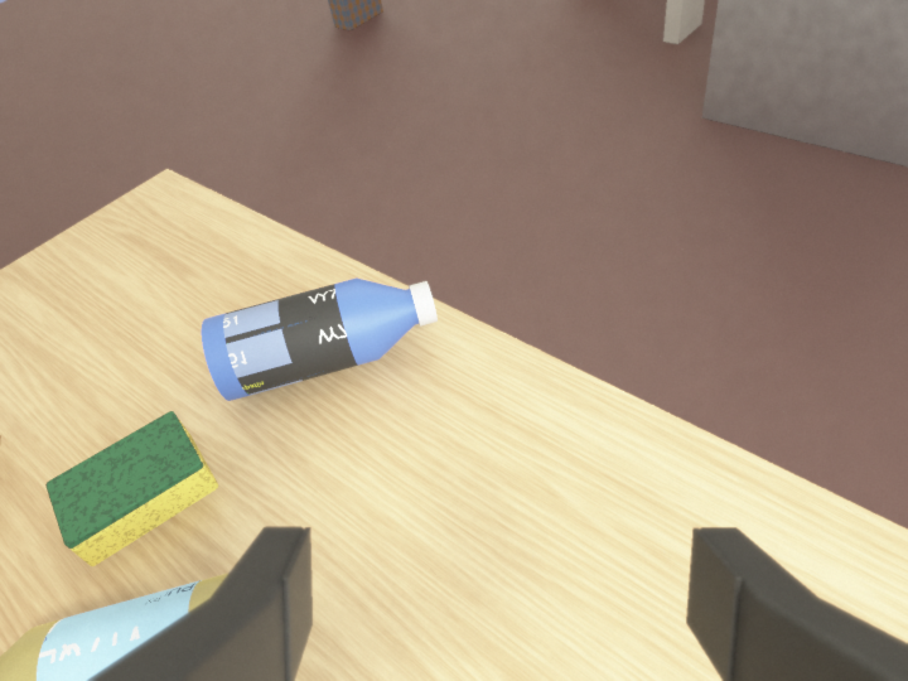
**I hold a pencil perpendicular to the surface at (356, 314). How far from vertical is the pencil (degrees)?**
38°

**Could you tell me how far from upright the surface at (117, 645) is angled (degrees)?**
82°

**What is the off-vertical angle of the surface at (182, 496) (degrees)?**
0°

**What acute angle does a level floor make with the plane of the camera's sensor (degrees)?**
44°

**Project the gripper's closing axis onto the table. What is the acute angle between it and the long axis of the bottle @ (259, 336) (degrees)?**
13°

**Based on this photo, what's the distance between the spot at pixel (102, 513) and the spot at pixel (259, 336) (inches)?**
5 inches

